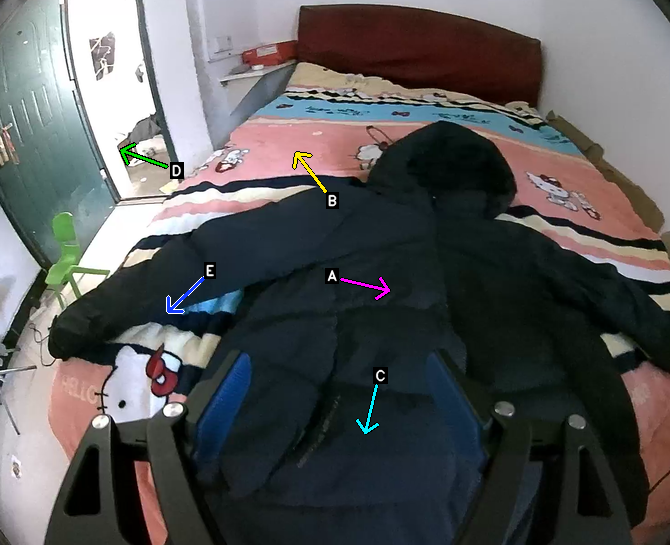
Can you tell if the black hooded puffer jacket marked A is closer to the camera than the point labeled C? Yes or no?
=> no
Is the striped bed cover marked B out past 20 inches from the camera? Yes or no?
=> yes
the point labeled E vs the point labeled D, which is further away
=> Between the point labeled E and the point labeled D, the one lying at greater depth is the point labeled D.
